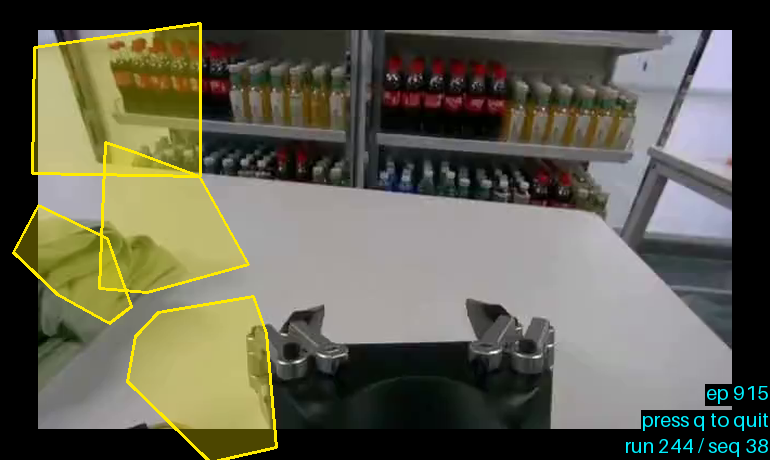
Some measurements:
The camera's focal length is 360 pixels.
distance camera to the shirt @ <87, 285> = 326 millimetres
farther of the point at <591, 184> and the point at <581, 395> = the point at <591, 184>
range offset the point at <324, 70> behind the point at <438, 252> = 785 millimetres
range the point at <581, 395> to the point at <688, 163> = 980 millimetres
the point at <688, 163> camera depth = 943 millimetres
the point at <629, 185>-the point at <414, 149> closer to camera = the point at <414, 149>
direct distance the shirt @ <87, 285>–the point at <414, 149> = 1314 millimetres
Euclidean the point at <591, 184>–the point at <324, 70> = 1068 millimetres
